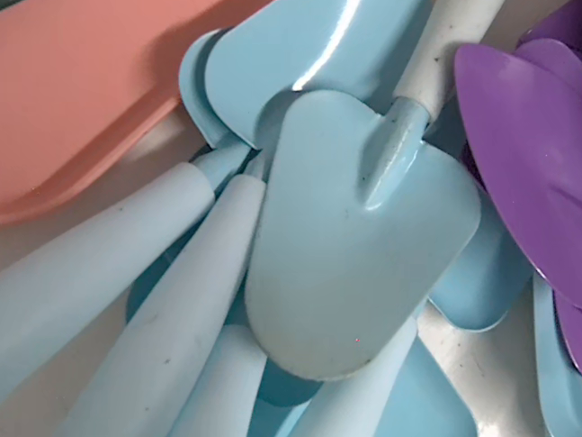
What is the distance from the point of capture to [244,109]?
0.670 ft

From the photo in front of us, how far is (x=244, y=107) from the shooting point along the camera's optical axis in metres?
0.204

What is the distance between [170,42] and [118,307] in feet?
0.286

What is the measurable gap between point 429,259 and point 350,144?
4.6 centimetres

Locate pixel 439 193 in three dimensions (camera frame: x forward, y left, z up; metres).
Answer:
(0.206, -0.052, 0.008)

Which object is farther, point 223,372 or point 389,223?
point 389,223

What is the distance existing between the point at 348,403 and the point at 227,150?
8.4cm

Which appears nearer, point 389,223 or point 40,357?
point 40,357

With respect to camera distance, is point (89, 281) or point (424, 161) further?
point (424, 161)

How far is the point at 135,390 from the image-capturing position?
157 millimetres

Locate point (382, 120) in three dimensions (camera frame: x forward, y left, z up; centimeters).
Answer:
(20.9, -3.3, 3.2)

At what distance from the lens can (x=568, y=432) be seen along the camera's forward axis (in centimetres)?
21.3

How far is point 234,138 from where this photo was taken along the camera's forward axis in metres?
0.205

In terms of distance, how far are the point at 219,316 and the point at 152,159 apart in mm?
67

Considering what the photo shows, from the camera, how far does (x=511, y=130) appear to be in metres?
0.205

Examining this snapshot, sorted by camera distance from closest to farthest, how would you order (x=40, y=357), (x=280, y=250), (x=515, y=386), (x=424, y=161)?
1. (x=40, y=357)
2. (x=280, y=250)
3. (x=424, y=161)
4. (x=515, y=386)

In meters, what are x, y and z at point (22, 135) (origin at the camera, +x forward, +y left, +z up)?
(0.207, 0.085, 0.025)

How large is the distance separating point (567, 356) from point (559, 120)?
86mm

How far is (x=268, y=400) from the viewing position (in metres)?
0.197

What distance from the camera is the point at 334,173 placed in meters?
0.205

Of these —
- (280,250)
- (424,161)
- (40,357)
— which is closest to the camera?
(40,357)

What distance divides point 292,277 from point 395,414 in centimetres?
6.9

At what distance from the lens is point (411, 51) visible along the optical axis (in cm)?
22.3
